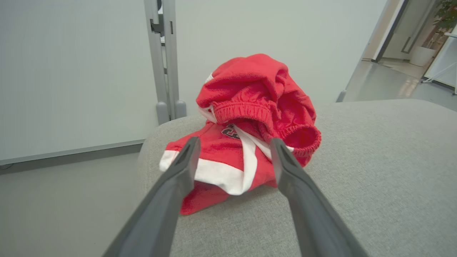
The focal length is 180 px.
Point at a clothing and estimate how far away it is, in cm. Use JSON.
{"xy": [257, 117], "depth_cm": 17.2}
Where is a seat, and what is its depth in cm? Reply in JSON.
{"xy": [375, 171], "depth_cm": 26.5}
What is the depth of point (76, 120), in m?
0.570
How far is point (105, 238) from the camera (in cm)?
46.4
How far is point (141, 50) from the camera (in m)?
0.533
